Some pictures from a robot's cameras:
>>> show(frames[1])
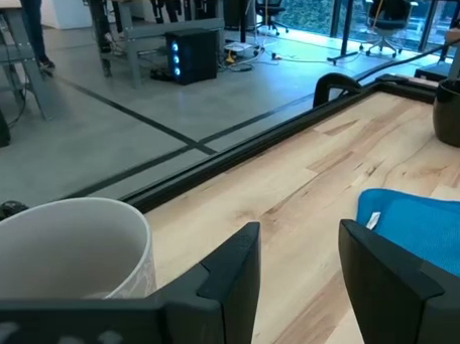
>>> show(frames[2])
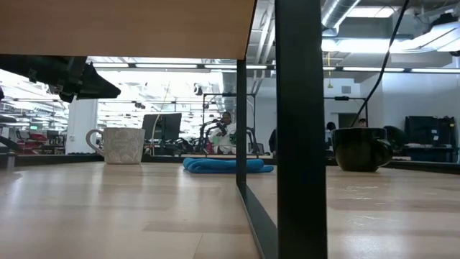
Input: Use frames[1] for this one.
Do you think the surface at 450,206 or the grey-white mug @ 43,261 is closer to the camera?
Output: the grey-white mug @ 43,261
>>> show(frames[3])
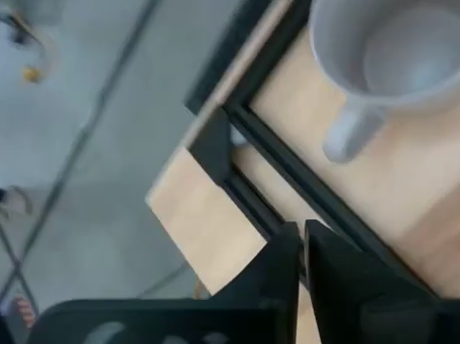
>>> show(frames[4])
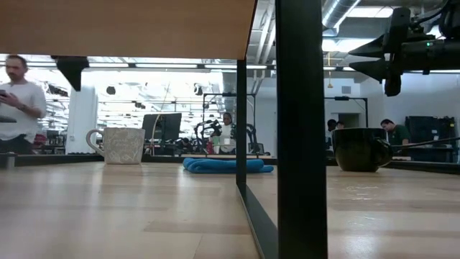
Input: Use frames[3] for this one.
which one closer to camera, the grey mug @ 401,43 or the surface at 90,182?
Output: the grey mug @ 401,43
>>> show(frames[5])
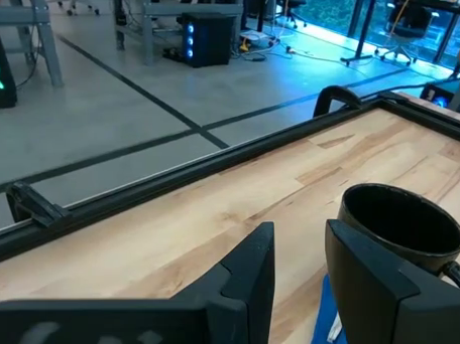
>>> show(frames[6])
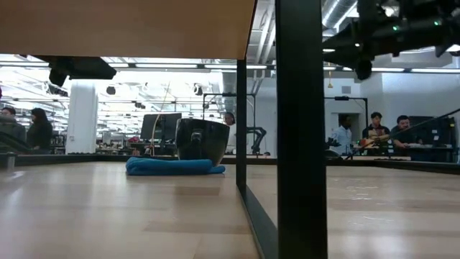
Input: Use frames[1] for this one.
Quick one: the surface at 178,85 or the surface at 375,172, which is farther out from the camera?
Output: the surface at 178,85
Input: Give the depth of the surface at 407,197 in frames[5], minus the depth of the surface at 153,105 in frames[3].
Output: -1425 millimetres
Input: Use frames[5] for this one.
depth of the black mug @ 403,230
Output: 327 millimetres
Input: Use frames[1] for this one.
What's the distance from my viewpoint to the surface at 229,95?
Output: 3383 millimetres
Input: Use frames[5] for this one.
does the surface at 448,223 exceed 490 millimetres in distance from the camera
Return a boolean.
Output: false
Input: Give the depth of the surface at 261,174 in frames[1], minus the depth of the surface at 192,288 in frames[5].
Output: 374 millimetres
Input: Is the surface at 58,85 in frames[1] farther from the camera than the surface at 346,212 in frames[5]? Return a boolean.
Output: true
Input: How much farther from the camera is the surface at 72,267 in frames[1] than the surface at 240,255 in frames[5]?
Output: 172 millimetres
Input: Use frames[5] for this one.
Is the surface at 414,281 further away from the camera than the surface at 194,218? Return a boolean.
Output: false
